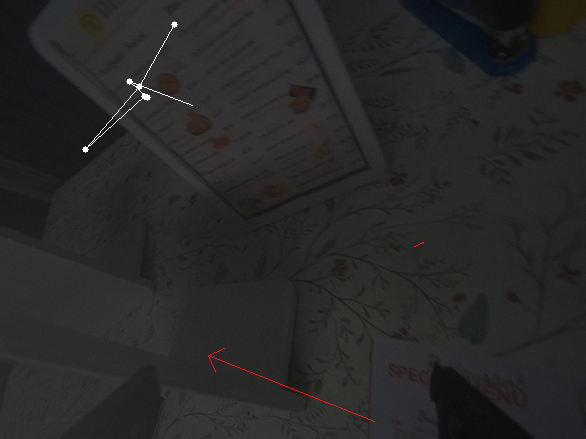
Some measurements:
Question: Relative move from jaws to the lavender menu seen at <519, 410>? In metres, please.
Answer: 0.130 meters to the right, 0.081 meters down, 0.042 meters forward.

